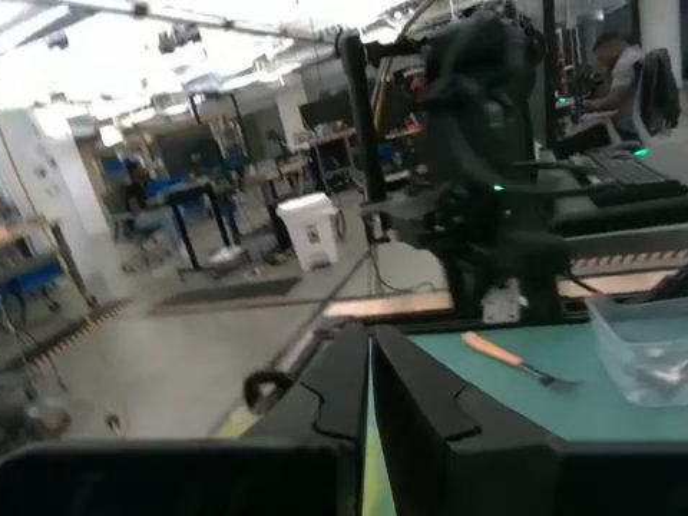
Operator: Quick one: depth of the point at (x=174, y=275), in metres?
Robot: 5.199
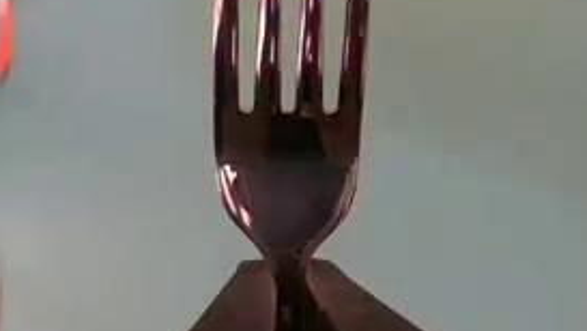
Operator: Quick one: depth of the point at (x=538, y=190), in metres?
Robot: 0.224
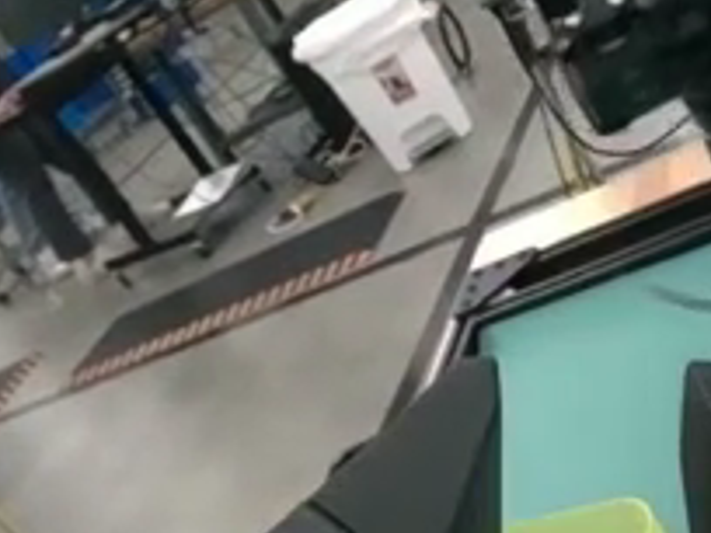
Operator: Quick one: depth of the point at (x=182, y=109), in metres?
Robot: 5.083
